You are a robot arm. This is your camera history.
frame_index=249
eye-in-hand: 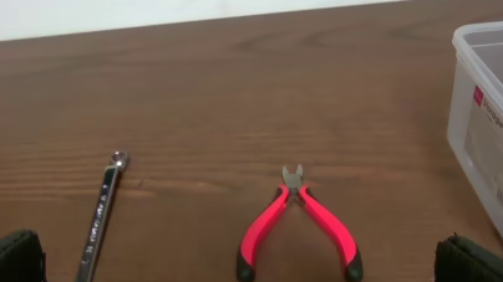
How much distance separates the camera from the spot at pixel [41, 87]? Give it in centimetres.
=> Around 49.4 cm.
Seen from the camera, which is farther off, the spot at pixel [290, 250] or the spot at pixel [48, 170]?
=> The spot at pixel [48, 170].
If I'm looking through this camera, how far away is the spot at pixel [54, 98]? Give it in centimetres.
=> Around 47.0 cm.
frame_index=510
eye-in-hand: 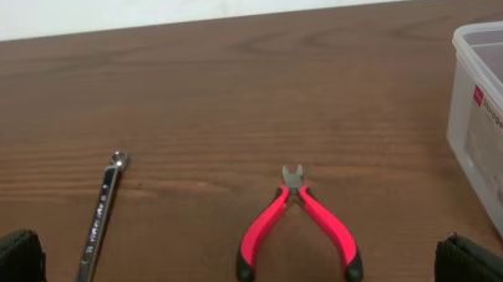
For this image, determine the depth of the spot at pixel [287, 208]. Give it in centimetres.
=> Around 31.0 cm.
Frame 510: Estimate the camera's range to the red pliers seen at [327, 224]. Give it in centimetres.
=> Around 28.4 cm.
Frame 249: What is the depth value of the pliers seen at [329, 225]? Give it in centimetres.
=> Around 28.3 cm.
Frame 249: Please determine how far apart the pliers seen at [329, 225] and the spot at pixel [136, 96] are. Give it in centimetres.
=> Around 27.5 cm.
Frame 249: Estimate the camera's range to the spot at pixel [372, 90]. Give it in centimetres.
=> Around 41.6 cm.
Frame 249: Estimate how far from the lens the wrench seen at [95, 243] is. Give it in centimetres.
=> Around 30.1 cm.
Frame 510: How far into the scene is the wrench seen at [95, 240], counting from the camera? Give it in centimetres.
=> Around 30.2 cm.
